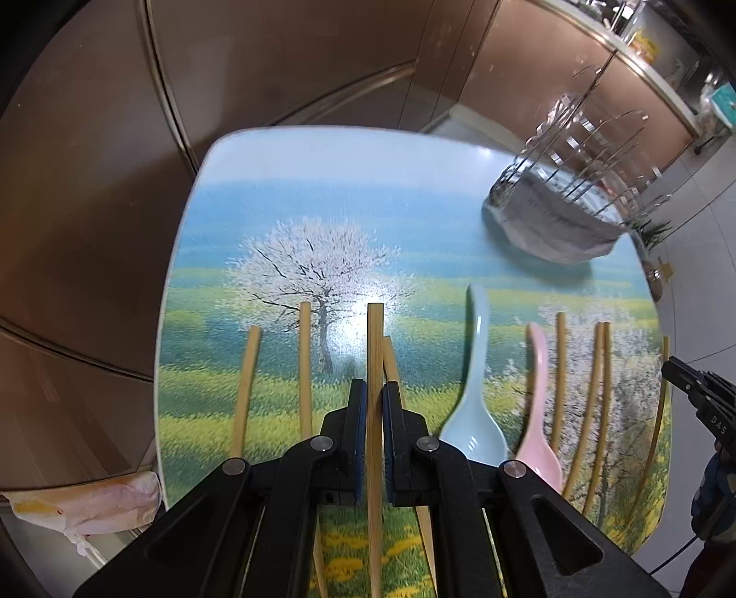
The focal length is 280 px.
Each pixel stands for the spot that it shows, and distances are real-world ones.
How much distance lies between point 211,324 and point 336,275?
0.320 feet

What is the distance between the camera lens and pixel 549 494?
47 millimetres

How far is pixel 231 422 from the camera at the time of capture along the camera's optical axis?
0.519ft

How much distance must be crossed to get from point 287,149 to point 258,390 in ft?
0.738

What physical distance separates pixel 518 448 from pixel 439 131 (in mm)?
1209

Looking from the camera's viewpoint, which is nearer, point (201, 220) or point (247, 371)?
point (247, 371)

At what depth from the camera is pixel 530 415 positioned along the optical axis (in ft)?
0.602

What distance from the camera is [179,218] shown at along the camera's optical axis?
0.875ft

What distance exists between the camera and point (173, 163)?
210 mm

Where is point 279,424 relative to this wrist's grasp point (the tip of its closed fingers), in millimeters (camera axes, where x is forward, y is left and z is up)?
(33, 60, -36)

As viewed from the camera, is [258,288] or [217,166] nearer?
[258,288]

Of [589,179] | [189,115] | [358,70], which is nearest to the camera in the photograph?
[589,179]

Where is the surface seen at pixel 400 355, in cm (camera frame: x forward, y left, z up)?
(19.2, -1.8, -2.9)

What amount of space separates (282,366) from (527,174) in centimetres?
23.1

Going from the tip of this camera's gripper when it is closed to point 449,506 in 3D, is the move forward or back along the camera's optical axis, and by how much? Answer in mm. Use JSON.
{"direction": "back", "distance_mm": 81}

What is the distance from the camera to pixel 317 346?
18.5 centimetres

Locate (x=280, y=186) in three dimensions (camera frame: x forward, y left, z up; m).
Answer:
(0.223, 0.082, 0.111)

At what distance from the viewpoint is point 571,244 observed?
0.197 metres

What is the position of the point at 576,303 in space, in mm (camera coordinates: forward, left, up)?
(236, -208, 10)

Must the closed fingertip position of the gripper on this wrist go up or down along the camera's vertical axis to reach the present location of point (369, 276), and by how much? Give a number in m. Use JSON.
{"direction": "up", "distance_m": 0.062}

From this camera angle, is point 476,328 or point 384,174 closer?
point 476,328

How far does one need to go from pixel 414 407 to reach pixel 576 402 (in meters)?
0.160

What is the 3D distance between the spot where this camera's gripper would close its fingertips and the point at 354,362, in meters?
0.056

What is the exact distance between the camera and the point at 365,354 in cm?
18.8

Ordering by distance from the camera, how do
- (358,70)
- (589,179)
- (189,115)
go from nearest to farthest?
(589,179) < (189,115) < (358,70)

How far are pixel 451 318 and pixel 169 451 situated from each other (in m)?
0.230

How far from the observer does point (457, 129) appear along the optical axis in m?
1.029
